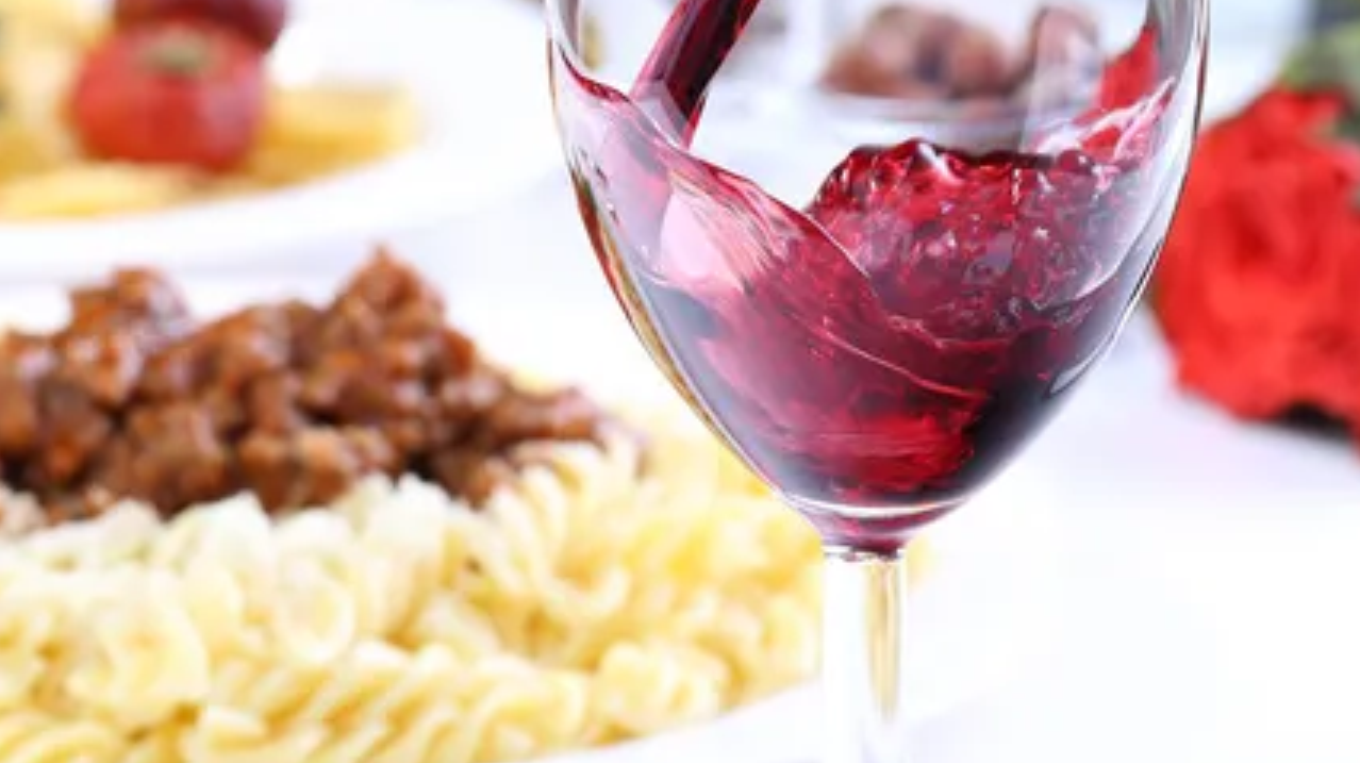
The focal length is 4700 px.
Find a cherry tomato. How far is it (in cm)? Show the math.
Location: (170, 97)
Edge pixels: (68, 103), (263, 90)
Size in pixels = sqrt((263 - 68)^2 + (103 - 90)^2) = 195 px
Actual size: about 4.6 cm
Distance from the camera = focal length * actual size / size in pixels = 4700 * 4.6 / 195 = 110.9 cm
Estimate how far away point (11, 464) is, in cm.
86.7
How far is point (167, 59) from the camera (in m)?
1.107
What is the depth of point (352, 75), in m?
1.199
